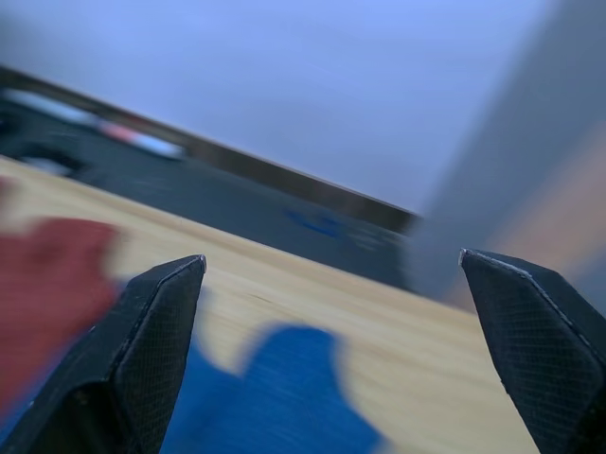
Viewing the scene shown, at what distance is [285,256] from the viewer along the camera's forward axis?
0.799ft

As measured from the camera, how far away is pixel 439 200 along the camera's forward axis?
94.5 cm

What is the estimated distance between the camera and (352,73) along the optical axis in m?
0.890

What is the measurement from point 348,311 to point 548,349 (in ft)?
0.525

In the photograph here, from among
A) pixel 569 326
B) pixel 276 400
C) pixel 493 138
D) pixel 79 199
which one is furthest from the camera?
pixel 493 138

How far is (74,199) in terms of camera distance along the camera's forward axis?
25.4 centimetres

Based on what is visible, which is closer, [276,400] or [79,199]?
[276,400]

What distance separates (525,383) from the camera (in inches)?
2.93

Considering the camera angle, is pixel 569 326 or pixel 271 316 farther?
pixel 271 316

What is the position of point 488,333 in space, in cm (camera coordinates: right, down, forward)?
(4.7, 2.7, 9.2)

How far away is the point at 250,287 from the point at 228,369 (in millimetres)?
54

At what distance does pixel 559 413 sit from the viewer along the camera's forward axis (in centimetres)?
6.5

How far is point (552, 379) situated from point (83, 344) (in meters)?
0.083

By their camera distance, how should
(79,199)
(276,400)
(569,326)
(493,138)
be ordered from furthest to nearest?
(493,138), (79,199), (276,400), (569,326)

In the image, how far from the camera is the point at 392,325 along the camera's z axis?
0.733 feet

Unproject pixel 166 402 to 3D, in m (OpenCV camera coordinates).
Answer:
(-0.028, 0.036, 0.074)

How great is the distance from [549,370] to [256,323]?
160 millimetres

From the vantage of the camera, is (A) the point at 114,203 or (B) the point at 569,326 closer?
(B) the point at 569,326

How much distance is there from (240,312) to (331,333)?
2.11 inches

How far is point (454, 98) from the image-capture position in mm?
880

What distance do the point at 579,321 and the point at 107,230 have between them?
25.0cm

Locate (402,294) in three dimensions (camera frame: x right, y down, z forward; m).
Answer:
(0.066, 0.046, 0.241)

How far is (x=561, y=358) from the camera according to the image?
64 mm
